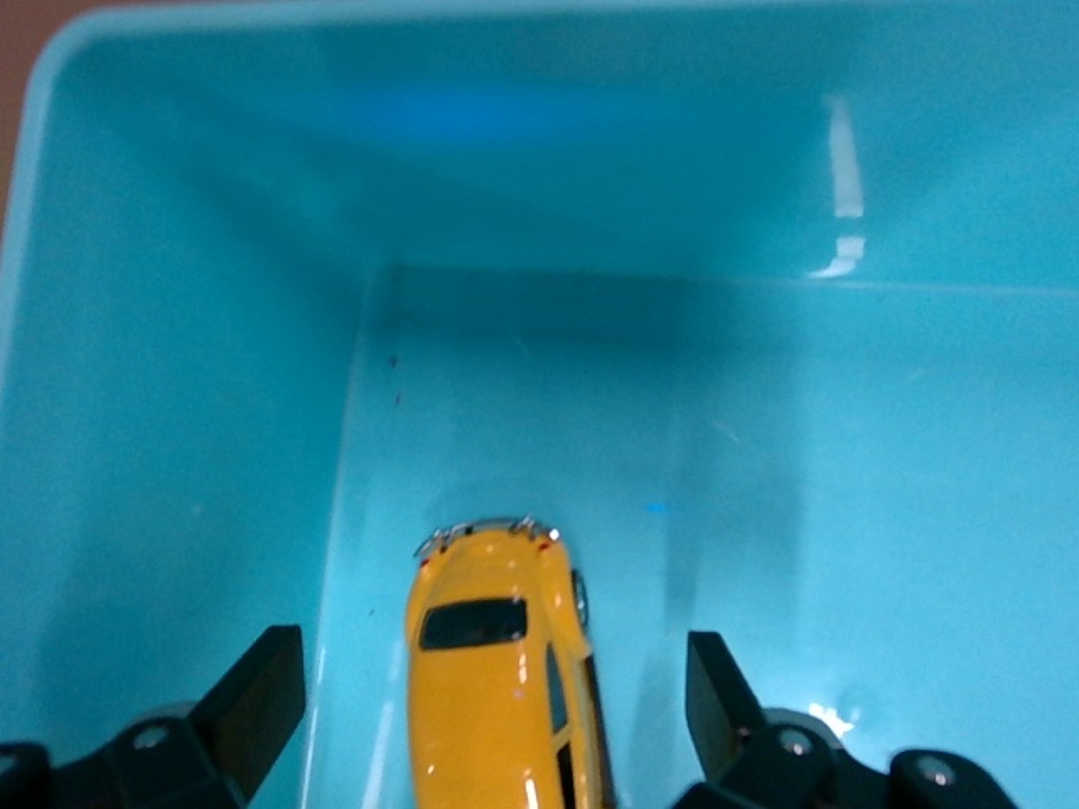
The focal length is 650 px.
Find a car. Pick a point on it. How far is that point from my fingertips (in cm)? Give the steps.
Where the fingertips would meet: pixel (500, 644), depth ≈ 16.4 cm
Car: pixel (508, 733), depth ≈ 14.1 cm
Forward = object depth - fingertip depth = 14.1 - 16.4 = -2.3 cm
Right of the fingertips ≈ 0.3 cm
Down from the fingertips ≈ 1.1 cm
Straight-line distance = √(forward² + right² + down²) = √((-2.3)² + 0.3² + 1.1²) = 2.6 cm
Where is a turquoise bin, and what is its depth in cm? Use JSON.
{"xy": [698, 285], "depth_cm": 18.5}
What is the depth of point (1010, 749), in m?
0.156
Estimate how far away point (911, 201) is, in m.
0.143
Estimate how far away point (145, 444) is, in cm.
13.0
